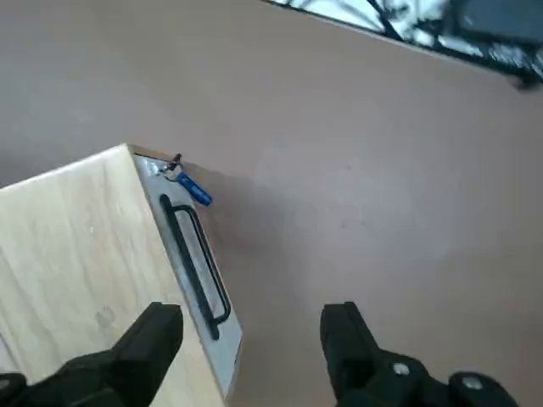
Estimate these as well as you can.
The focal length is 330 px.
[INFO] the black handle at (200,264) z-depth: 47.6 cm.
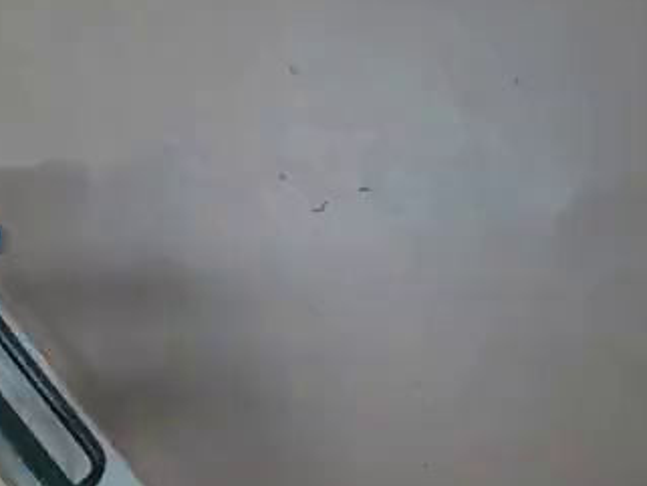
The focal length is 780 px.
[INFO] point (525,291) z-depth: 62.4 cm.
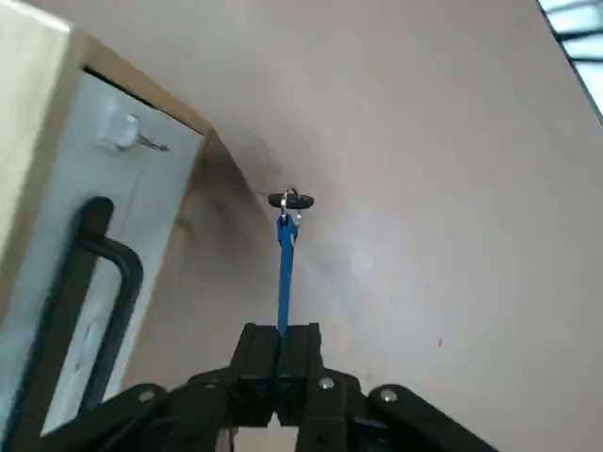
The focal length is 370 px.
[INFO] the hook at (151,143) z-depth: 21.4 cm.
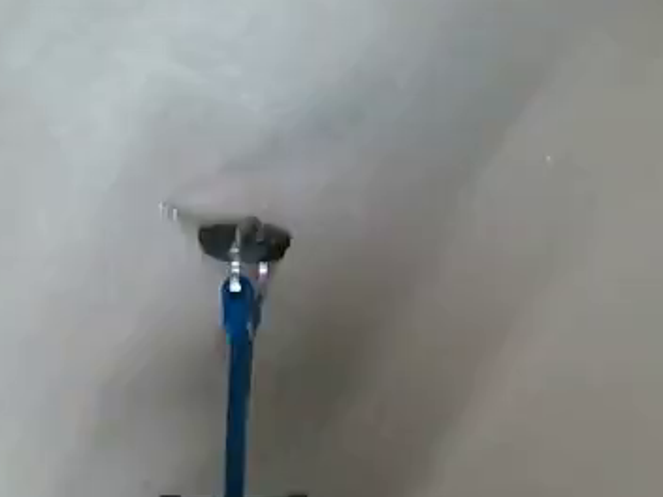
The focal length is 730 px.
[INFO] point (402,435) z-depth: 28.3 cm.
